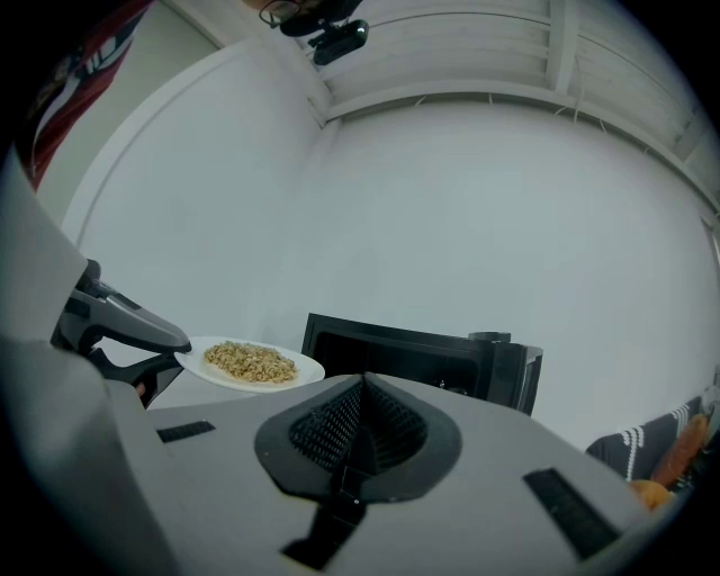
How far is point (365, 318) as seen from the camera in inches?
29.60

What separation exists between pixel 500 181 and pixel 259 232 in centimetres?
137.8

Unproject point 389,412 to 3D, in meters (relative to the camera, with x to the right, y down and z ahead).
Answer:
(0.015, 0.066, 0.078)

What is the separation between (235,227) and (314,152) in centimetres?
93.3

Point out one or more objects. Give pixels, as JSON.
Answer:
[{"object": "plate", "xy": [251, 365]}, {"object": "fridge", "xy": [416, 350]}]

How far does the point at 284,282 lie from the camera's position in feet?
3.145

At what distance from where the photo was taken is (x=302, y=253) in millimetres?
958

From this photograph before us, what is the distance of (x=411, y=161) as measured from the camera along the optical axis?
0.876 m

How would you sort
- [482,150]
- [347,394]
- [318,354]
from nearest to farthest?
1. [347,394]
2. [318,354]
3. [482,150]

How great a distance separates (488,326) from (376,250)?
0.598 metres

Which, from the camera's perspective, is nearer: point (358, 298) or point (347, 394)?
point (347, 394)

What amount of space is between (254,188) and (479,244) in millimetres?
1241

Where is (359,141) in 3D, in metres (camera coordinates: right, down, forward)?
(-0.012, -1.127, 1.063)

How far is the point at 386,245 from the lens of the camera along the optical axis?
79.7cm

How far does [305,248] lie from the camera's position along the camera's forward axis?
959 millimetres

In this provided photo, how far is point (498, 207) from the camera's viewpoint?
64.6 cm

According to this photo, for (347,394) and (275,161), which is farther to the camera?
(275,161)

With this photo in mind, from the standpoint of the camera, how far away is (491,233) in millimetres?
640
